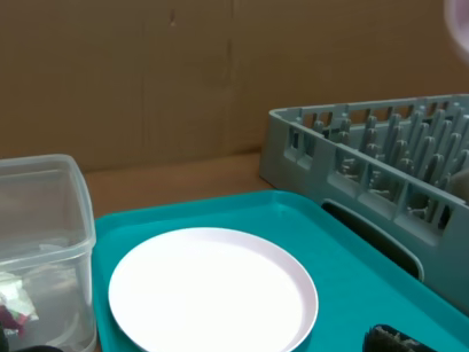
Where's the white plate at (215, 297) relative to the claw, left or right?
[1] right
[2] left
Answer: 1
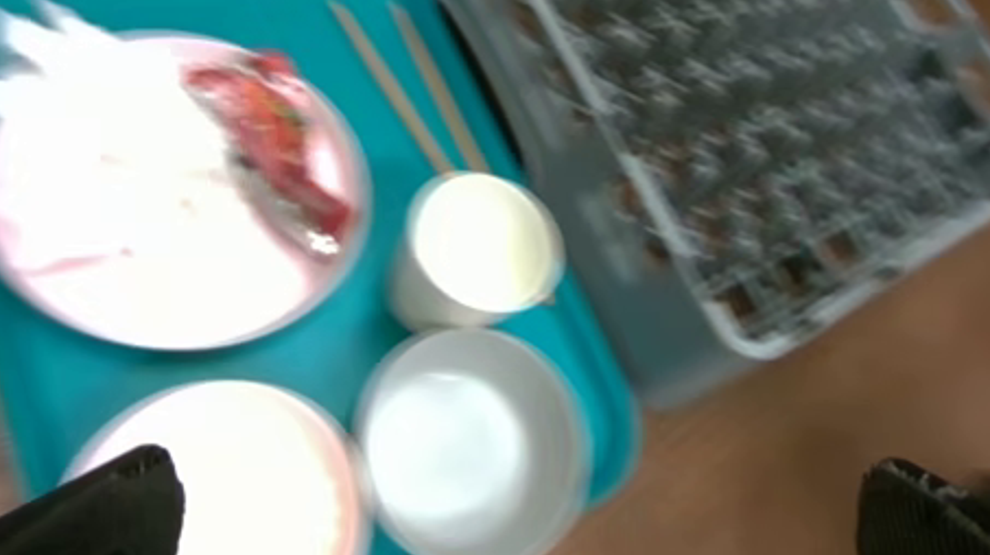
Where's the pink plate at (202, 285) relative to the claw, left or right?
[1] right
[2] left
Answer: 2
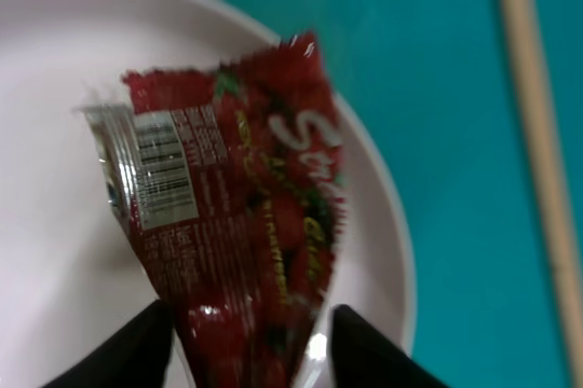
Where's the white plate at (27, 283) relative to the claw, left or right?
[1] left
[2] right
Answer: 1
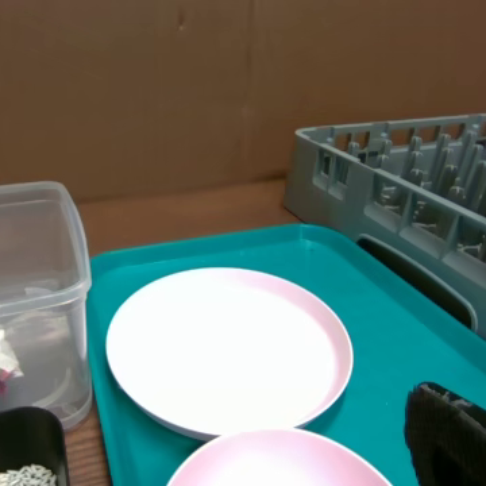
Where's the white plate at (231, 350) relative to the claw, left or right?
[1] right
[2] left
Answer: 1
